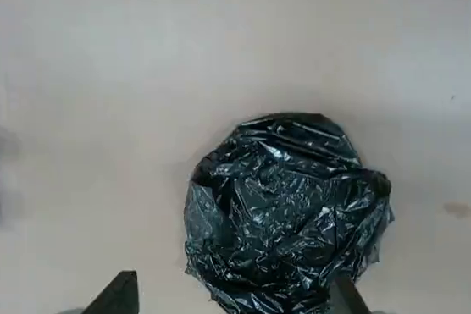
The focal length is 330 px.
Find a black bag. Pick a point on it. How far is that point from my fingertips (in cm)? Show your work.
Where the fingertips would meet: pixel (236, 277), depth: about 15.6 cm
Black bag: pixel (287, 213), depth: about 56.0 cm
Forward = object depth - fingertip depth = 56.0 - 15.6 = 40.4 cm
Right of the fingertips: about 6.6 cm
Down from the fingertips: about 2.1 cm
Total distance = sqrt(forward^2 + right^2 + down^2) = sqrt(40.4^2 + 6.6^2 + 2.1^2) = 41.0 cm
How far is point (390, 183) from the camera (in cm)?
49.8
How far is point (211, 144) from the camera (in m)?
0.539
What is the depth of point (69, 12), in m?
0.491
